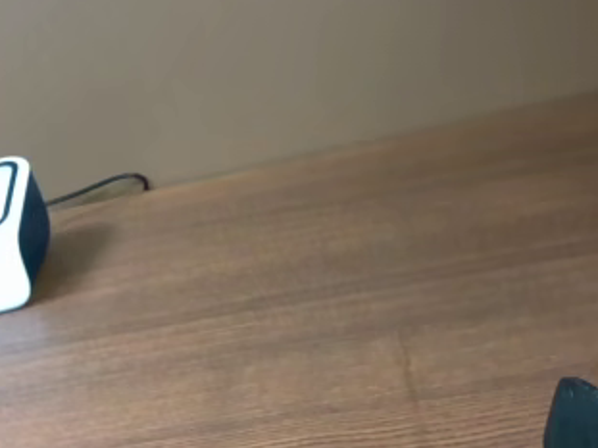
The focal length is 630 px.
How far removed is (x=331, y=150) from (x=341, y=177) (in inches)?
2.56

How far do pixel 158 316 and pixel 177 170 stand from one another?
222 mm

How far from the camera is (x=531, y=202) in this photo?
0.483 m

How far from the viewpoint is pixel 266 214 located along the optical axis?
1.790ft

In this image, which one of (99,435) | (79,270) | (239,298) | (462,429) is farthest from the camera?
(79,270)

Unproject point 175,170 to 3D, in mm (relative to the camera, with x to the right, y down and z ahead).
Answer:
(-127, -55, 628)

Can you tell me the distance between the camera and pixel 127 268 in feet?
1.663

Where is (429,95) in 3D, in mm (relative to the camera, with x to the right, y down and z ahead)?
(127, -127, 616)

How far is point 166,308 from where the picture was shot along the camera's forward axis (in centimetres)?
44.9

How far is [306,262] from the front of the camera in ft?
1.535

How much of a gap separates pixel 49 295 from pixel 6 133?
0.637ft

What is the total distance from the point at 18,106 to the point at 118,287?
226 millimetres

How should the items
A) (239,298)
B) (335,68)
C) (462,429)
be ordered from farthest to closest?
1. (335,68)
2. (239,298)
3. (462,429)

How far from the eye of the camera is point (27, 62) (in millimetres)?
556

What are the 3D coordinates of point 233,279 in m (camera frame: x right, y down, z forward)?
(-0.049, 0.041, 0.465)

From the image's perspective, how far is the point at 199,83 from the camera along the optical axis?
585 millimetres

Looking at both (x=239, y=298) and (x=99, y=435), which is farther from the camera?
(x=239, y=298)

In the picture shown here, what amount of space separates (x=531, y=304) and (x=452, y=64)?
29.4cm

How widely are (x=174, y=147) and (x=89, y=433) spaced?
0.324m

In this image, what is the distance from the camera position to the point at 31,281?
487 millimetres

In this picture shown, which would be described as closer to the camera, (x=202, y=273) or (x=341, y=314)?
(x=341, y=314)

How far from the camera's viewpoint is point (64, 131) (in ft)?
1.949

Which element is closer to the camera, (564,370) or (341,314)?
(564,370)
